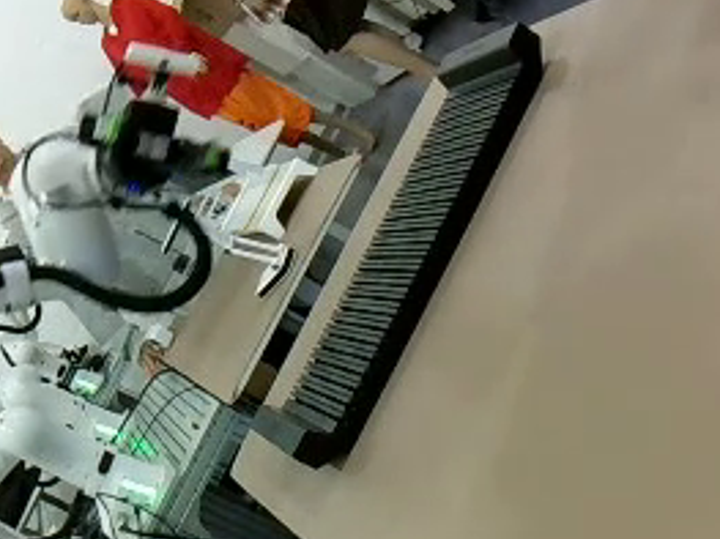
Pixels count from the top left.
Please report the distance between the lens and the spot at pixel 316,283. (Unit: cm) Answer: 204.7 cm.
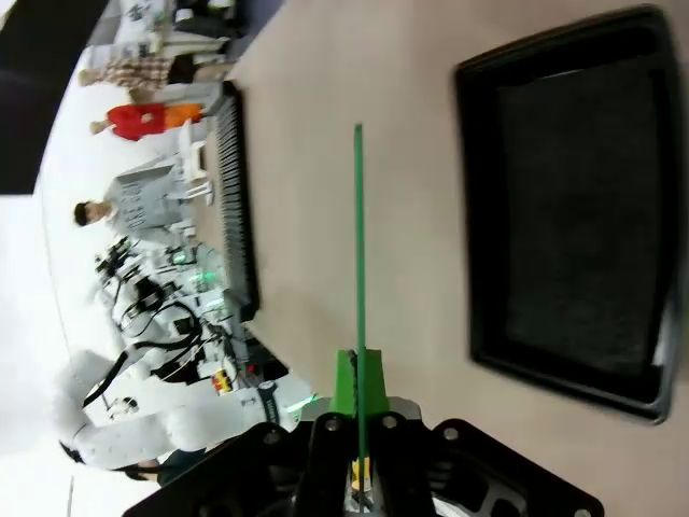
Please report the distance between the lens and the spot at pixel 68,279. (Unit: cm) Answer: 423.2 cm.
